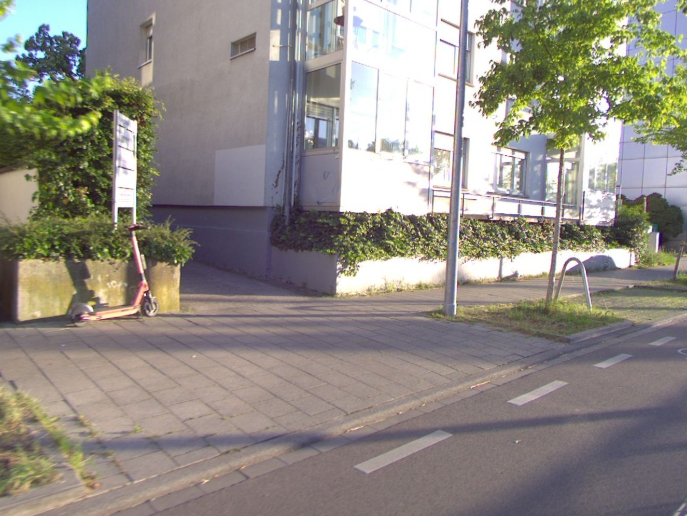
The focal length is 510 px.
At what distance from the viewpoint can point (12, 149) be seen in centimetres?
920

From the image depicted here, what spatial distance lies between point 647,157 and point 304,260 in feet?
124

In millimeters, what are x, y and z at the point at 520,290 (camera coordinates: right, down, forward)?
(3722, 659, 11404)

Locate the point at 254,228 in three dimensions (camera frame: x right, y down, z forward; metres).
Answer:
(-1.93, -0.62, 10.96)

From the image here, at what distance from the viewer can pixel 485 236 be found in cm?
1327

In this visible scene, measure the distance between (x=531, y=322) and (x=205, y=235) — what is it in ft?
25.6

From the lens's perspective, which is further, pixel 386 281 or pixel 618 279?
pixel 618 279

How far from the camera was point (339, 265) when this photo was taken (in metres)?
9.36

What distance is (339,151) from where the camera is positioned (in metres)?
10.2

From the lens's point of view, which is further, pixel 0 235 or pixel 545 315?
pixel 545 315

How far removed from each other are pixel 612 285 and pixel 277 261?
28.2ft

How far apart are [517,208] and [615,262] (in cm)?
609

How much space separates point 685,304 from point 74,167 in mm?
12195

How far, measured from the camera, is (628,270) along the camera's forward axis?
1775cm

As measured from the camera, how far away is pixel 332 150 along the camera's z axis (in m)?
10.3

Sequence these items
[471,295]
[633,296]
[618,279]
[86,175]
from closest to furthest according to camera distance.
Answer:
[86,175], [471,295], [633,296], [618,279]

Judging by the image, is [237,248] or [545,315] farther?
[237,248]

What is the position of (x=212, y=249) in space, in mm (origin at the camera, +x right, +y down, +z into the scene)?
(-3158, -180, 12116)

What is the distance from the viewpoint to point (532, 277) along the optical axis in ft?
46.2

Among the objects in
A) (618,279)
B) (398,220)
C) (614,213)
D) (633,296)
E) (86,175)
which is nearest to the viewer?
(86,175)

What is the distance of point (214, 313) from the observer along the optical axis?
7101 mm

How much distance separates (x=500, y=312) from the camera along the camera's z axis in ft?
28.0

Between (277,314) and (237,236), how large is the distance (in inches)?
176
